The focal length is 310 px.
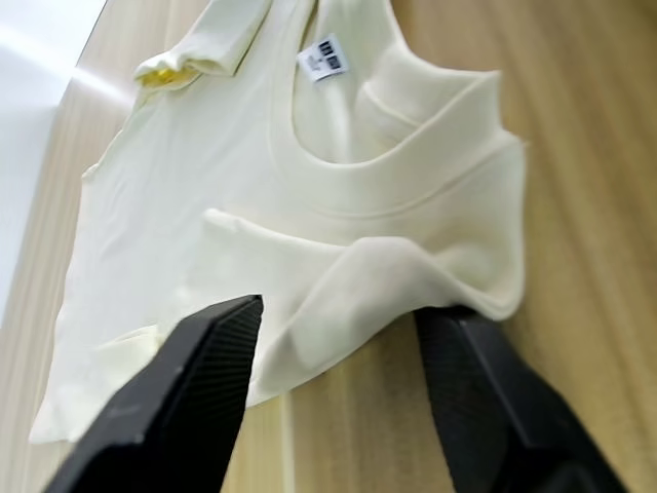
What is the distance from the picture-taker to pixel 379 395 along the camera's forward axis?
11.1 centimetres

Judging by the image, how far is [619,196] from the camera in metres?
0.082

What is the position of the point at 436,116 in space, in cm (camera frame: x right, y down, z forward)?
(3.2, -4.6, 9.6)

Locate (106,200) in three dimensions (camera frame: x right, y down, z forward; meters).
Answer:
(-0.243, -0.070, 0.332)

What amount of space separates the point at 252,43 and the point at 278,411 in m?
0.222

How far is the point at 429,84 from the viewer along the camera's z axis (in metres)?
0.101

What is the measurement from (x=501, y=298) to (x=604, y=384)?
0.032 m

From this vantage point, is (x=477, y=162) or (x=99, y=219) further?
(x=99, y=219)

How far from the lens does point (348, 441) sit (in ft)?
0.375

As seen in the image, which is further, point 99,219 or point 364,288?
point 99,219

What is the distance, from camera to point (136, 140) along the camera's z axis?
31.2 centimetres

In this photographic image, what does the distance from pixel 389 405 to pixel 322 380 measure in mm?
29

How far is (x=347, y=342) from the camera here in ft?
0.312

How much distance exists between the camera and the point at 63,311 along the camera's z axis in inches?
13.60

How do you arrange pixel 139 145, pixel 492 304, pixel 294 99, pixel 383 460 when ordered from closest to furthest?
pixel 492 304 → pixel 383 460 → pixel 294 99 → pixel 139 145

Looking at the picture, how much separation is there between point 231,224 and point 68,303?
1.008 feet

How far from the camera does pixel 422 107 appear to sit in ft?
0.335

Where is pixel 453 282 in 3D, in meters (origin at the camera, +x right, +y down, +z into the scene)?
(0.028, 0.004, 0.072)

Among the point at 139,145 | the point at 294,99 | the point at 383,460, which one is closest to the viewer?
the point at 383,460

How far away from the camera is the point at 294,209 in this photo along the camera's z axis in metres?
0.140

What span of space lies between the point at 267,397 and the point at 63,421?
236mm

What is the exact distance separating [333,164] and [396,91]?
3.4 cm

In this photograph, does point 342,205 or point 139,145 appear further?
point 139,145
